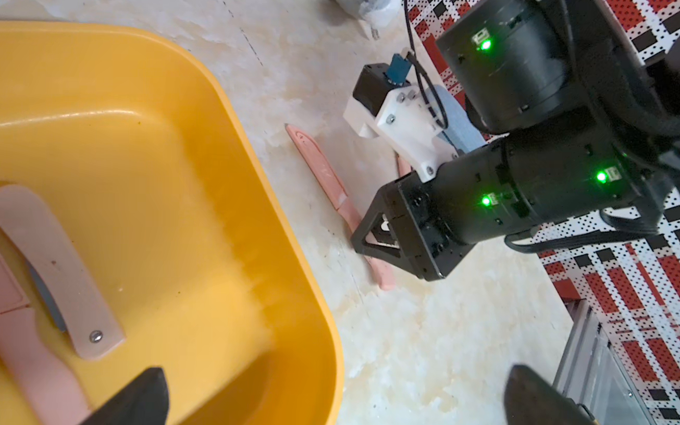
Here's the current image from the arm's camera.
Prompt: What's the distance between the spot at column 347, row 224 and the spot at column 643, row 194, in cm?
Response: 21.6

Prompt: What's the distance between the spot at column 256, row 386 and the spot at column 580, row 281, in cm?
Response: 58.4

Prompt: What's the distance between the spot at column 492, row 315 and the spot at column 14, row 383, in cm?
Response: 42.5

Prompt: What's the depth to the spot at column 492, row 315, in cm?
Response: 42.9

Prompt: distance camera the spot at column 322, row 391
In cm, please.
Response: 20.7

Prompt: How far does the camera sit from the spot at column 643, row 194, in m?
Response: 0.171

